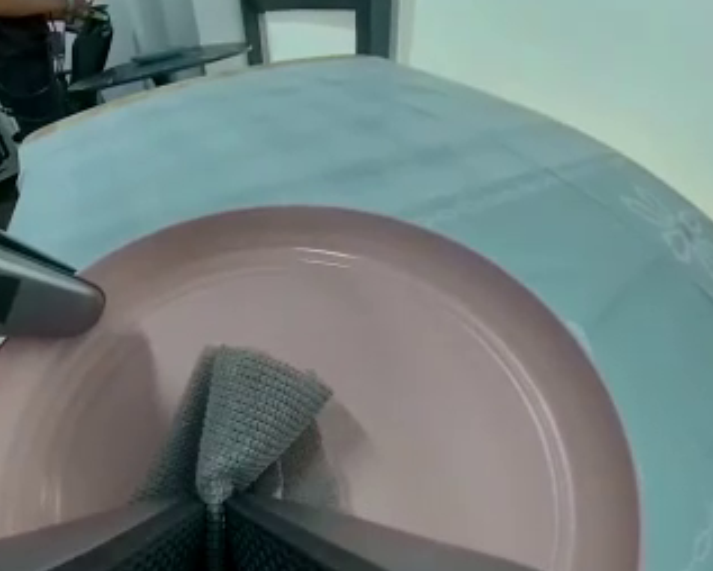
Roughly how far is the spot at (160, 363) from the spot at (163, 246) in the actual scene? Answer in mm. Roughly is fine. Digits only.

64

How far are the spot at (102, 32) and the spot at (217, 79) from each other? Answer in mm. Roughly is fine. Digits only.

1905

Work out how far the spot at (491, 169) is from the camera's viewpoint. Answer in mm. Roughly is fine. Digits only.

344

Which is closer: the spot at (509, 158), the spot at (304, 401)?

spot at (304, 401)

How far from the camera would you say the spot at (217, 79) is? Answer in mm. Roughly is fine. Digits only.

589

